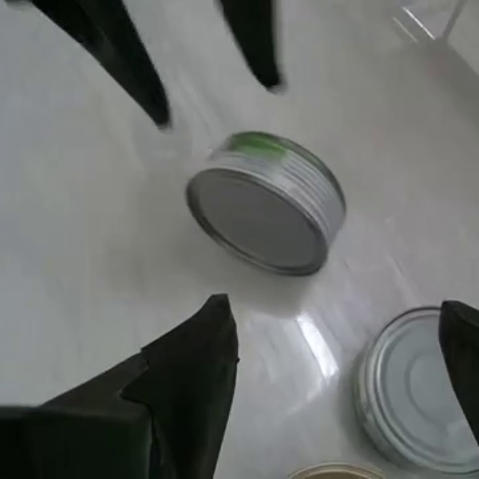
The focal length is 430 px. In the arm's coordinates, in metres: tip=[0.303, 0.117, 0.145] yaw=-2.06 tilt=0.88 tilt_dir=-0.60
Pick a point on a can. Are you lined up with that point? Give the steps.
Can: at (264, 198)
Going straight down, the gripper lands at: (288, 407)
Offset right in the picture ≈ -0.021 m
Offset up in the picture ≈ 0.085 m
Picture right, in the arm's axes = (cos(yaw), sin(yaw)) = (cos(-2.06), sin(-2.06)) = (-0.470, -0.883)
Picture up, in the arm's axes = (-sin(yaw), cos(yaw)) = (0.883, -0.470)
Move = offset right × picture right + offset up × picture up = -0.021 × (-0.470, -0.883) + 0.085 × (0.883, -0.470) = (0.085, -0.021) m
New position = tip + move = (0.303, 0.117) + (0.085, -0.021) = (0.388, 0.096) m
Length of the move = √(0.085² + (-0.021)²) = 0.088 m
Lined up (within 0.02 m)? 0.088 ≥ 0.02, so no
